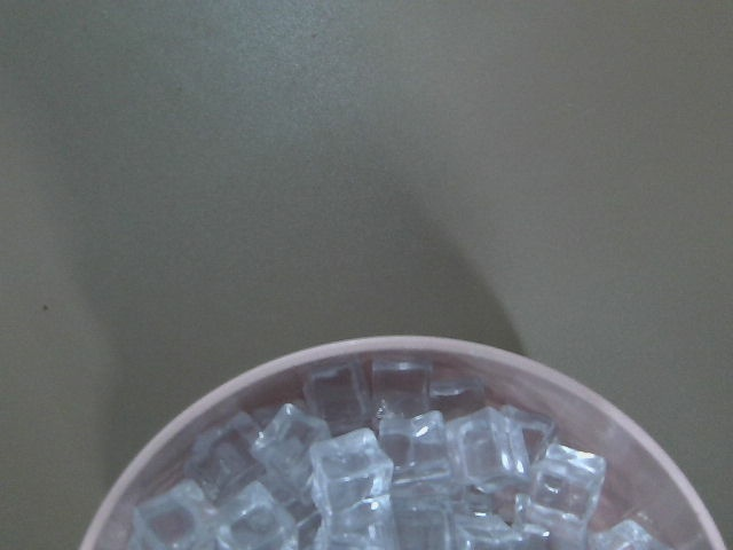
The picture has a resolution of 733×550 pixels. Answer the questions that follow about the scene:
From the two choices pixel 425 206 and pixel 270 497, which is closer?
pixel 270 497

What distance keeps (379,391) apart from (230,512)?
0.067m

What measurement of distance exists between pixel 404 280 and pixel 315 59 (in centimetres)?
11.0

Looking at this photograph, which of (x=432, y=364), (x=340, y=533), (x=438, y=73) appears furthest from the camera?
(x=438, y=73)

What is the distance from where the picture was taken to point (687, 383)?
24.7 cm

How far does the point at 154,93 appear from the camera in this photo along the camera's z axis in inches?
9.68

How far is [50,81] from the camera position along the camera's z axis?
246 mm

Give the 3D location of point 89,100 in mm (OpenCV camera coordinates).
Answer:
(-129, -81, 246)

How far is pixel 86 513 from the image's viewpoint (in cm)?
25.1

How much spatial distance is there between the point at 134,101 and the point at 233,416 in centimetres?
15.6

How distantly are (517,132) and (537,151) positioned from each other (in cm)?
1.3

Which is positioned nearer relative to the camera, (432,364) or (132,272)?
(432,364)

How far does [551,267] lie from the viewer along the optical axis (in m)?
0.246

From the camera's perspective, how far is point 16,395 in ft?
0.821

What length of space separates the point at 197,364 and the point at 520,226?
0.164 m

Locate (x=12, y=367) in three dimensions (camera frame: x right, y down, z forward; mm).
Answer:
(-168, 44, 250)

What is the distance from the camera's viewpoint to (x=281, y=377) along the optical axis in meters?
0.181

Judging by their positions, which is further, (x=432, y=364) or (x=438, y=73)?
(x=438, y=73)

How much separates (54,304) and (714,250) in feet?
1.014

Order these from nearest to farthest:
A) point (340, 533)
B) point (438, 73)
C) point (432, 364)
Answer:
1. point (340, 533)
2. point (432, 364)
3. point (438, 73)

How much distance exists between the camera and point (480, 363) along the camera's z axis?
179mm

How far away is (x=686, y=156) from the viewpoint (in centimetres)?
24.4

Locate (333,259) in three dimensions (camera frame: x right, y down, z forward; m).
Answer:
(-0.016, -0.006, 0.247)
